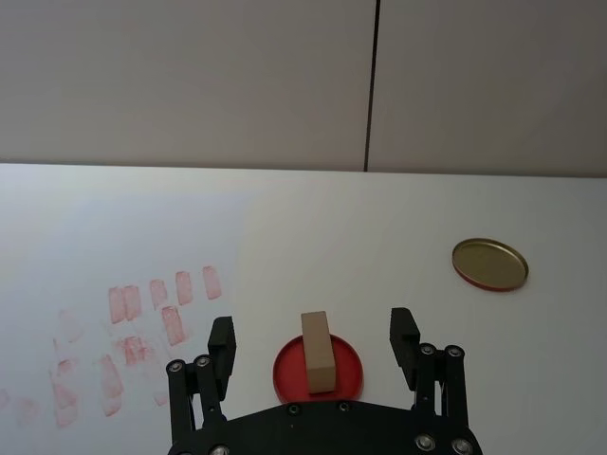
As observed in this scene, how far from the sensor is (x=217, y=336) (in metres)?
0.159

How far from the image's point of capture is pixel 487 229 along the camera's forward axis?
1.269 feet

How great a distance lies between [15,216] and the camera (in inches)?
16.73

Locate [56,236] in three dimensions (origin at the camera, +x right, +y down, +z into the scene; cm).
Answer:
(-26.4, 0.9, 39.8)

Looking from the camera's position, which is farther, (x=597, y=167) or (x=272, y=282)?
(x=597, y=167)

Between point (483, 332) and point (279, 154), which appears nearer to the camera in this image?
point (483, 332)

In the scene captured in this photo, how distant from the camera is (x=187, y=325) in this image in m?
0.312

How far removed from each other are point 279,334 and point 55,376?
0.172 meters

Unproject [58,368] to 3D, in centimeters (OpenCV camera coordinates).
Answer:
(-18.7, 10.8, 28.5)

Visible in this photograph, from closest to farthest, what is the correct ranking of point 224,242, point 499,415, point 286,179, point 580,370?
point 499,415 < point 580,370 < point 224,242 < point 286,179

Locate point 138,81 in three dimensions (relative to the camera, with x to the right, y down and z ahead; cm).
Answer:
(-18.7, -16.9, 42.7)

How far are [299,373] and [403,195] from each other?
246mm

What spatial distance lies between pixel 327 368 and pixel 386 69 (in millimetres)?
306

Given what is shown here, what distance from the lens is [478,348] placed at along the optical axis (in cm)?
28.8

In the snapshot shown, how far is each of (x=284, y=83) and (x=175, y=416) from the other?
36.4 cm

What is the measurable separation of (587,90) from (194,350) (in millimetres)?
456

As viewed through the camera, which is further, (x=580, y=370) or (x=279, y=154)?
(x=279, y=154)

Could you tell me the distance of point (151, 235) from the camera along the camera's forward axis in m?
0.395

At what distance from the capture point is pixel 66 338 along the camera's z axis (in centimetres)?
30.4

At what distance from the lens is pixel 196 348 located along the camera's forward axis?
0.295 metres

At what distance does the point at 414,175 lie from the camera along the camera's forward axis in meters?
0.458

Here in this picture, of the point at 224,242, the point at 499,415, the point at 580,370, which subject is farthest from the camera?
the point at 224,242

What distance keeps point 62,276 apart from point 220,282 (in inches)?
6.12
